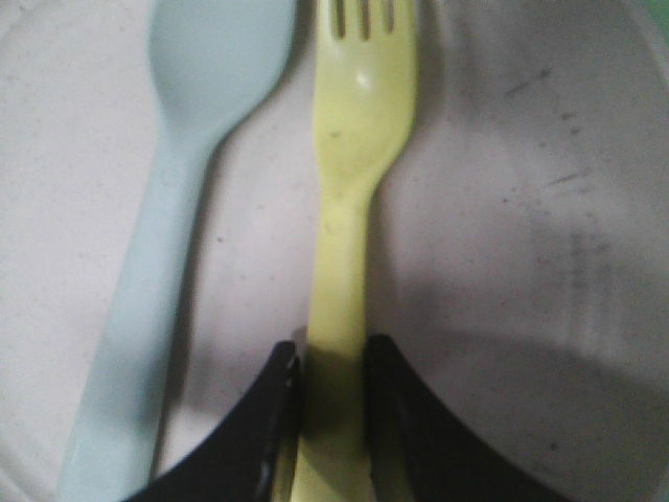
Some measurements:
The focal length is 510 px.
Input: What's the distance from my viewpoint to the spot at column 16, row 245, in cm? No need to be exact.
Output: 13 centimetres
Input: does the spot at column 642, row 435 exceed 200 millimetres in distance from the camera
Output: no
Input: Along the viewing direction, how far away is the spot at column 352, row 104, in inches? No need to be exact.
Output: 4 inches
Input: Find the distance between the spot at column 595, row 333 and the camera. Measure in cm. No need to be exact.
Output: 11 centimetres
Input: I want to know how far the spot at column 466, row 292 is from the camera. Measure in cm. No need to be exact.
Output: 12 centimetres
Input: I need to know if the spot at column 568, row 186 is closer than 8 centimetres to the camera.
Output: no
